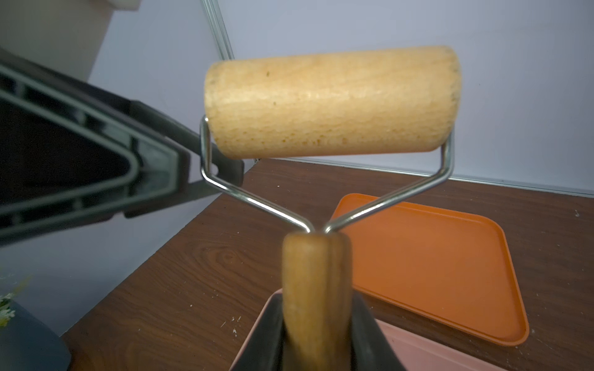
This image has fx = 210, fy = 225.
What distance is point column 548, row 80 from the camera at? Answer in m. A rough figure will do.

0.37

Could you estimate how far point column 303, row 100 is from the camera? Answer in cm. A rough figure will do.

7

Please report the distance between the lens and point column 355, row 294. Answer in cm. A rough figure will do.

9

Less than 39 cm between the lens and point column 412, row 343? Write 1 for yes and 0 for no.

1

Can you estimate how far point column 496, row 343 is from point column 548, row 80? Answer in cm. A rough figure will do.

42

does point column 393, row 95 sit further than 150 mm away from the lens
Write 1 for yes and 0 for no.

0

